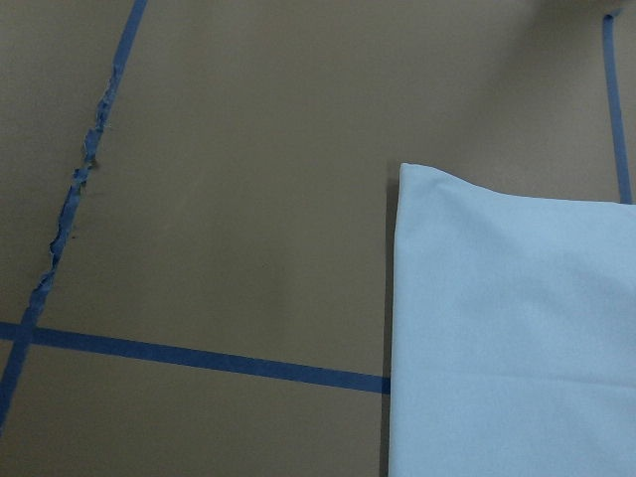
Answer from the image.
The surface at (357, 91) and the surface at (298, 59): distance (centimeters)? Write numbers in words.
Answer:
five centimetres
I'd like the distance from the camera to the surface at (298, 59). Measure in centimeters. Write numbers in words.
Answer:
thirty-seven centimetres
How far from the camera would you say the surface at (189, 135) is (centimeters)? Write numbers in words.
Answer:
thirty-three centimetres
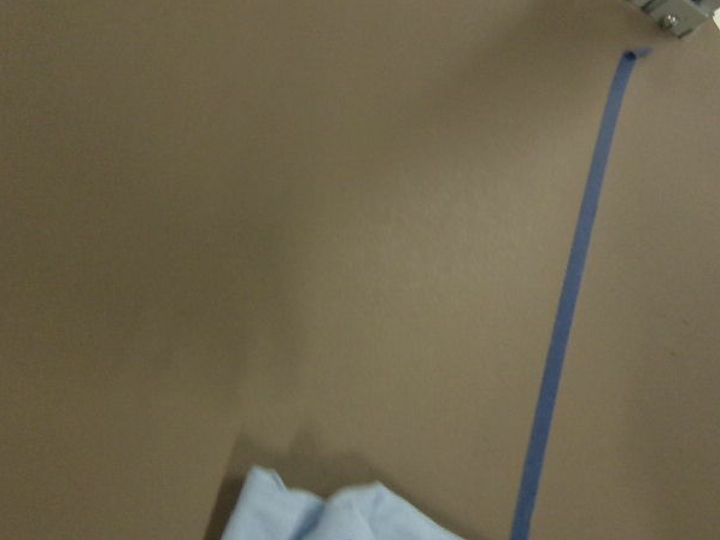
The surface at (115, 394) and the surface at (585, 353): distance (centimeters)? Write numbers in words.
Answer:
twenty-two centimetres
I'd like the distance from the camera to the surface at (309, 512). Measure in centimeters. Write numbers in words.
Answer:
twenty-two centimetres
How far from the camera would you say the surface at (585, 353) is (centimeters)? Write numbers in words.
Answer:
twenty-nine centimetres
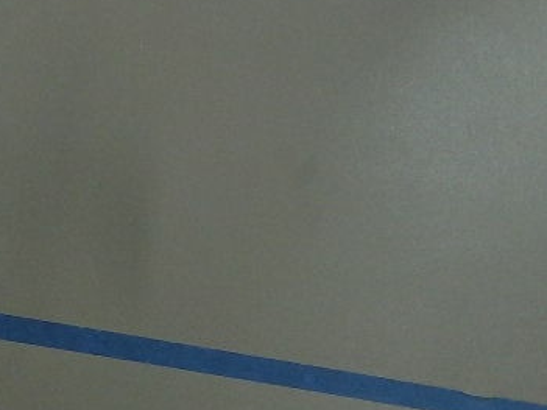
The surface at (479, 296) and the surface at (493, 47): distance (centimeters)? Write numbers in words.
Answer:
twelve centimetres
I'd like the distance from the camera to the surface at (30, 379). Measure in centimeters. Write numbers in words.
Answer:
twenty-eight centimetres
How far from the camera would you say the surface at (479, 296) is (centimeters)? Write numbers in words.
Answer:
thirty-three centimetres
